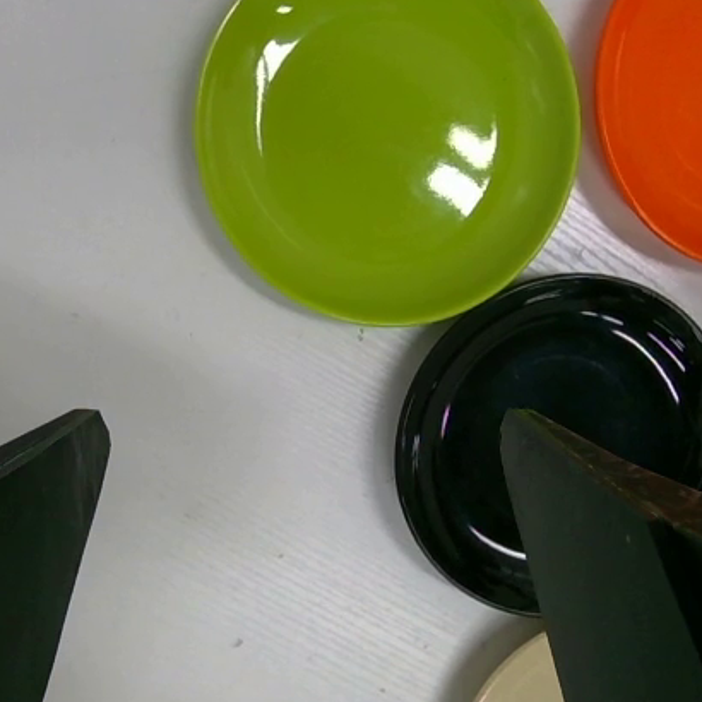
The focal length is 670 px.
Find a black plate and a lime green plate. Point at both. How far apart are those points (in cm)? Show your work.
Black plate: pixel (598, 353), depth ≈ 28.6 cm
Lime green plate: pixel (387, 118), depth ≈ 26.5 cm
Gap across the image ≈ 13.1 cm
Depth gap = 28.6 - 26.5 = 2.1 cm
Total distance = √(gap across the image² + depth gap²) = √(13.1² + 2.1²) = 13.3 cm
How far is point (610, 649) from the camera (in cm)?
9.6
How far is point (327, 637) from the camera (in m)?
0.300
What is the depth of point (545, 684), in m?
0.312
